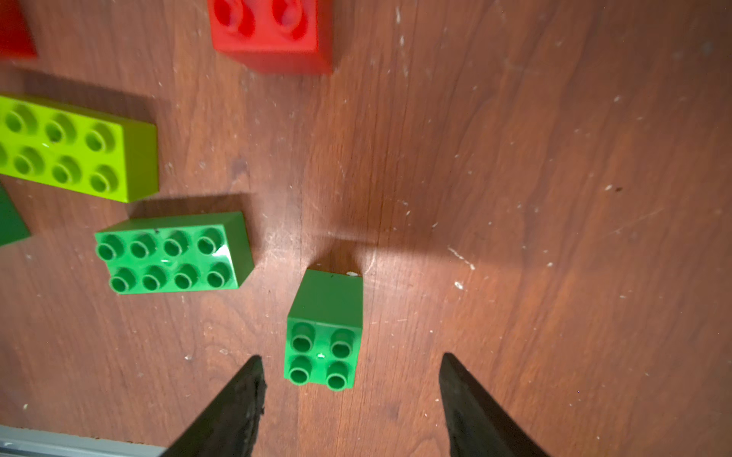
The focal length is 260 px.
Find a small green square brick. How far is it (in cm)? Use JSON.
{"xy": [325, 328], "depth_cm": 10.6}
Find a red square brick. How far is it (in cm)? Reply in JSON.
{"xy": [273, 35], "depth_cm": 7.6}
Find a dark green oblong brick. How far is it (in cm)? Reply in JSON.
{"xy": [174, 254], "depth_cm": 11.7}
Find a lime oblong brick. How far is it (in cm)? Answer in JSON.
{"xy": [75, 145], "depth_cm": 10.6}
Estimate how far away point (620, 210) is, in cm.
12.6
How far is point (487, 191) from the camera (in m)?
0.12
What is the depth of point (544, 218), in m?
0.13
